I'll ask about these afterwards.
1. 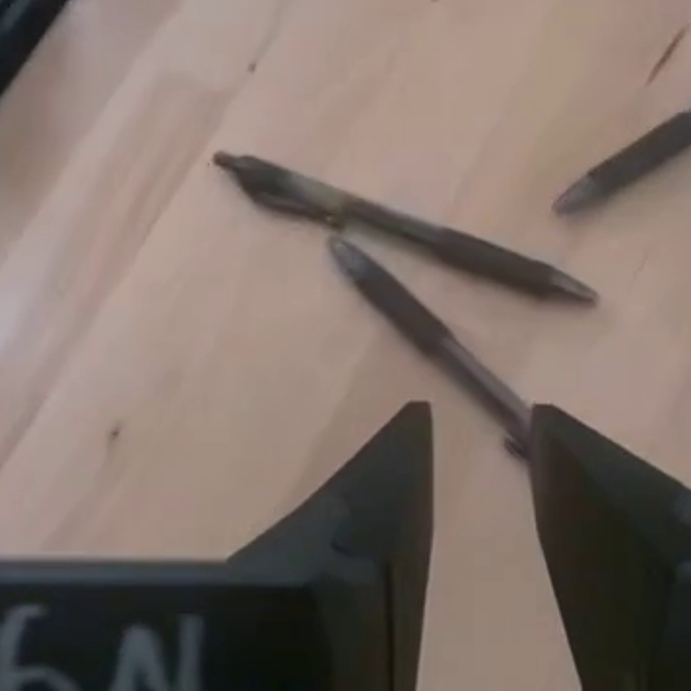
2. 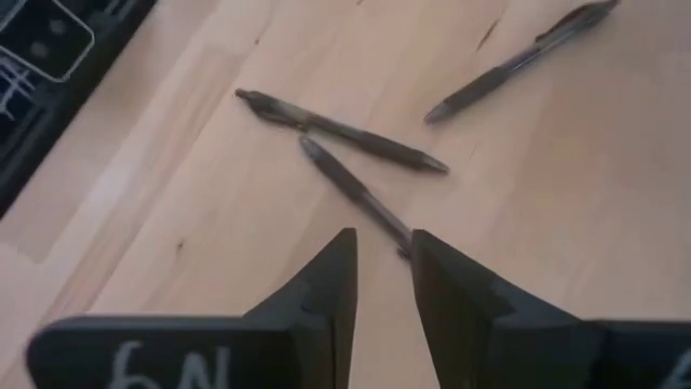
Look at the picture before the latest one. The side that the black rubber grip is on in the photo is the right.
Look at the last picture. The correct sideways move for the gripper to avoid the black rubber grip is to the left.
